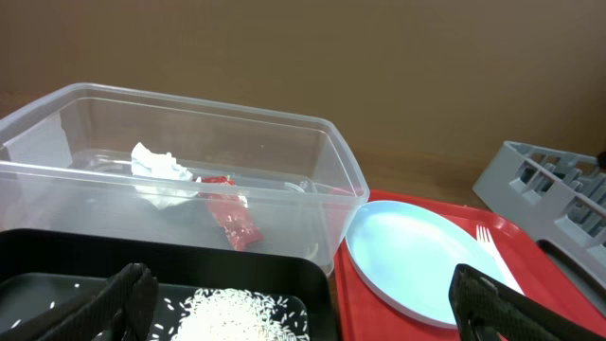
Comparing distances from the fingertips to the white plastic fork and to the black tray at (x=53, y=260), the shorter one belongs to the black tray.
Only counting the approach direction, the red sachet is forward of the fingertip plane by 14.3 centimeters.
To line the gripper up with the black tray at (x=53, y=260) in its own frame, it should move 20.3 centimeters left and 10.2 centimeters down.
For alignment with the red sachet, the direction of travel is left.
